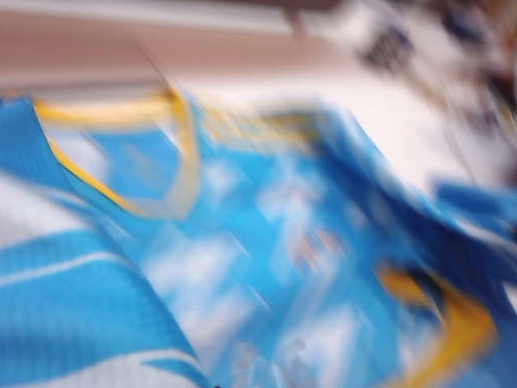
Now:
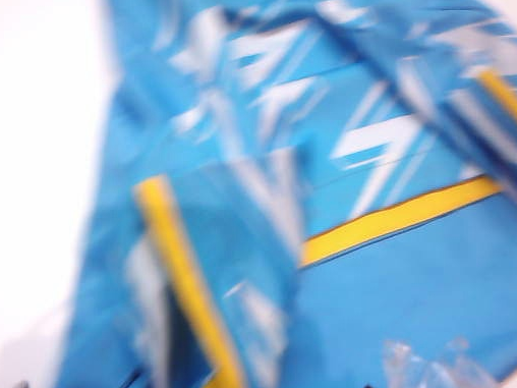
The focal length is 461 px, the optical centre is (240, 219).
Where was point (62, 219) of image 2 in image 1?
out of view
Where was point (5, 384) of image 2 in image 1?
out of view
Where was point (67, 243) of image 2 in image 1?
out of view
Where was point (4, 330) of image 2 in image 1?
out of view
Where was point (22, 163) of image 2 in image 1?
out of view
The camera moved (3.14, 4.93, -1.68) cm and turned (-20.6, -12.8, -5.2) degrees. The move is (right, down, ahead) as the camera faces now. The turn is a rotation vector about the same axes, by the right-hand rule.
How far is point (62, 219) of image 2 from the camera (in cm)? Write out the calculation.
Same point in image 1: out of view, so can't triangulate
Depth ≈ 24.1 cm
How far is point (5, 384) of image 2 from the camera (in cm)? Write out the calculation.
Same point in image 1: out of view, so can't triangulate
Depth ≈ 21.1 cm
